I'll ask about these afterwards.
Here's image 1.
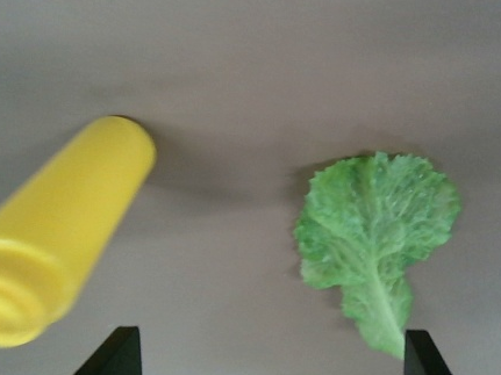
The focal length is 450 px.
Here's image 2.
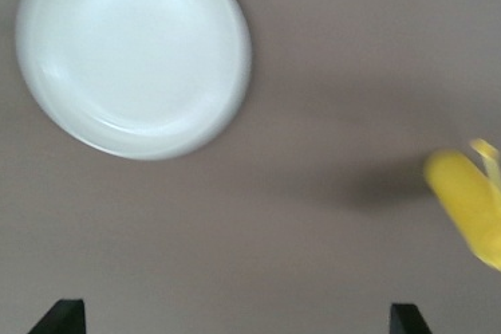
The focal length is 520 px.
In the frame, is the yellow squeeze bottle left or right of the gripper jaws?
Right
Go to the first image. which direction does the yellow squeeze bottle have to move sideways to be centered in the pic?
Right
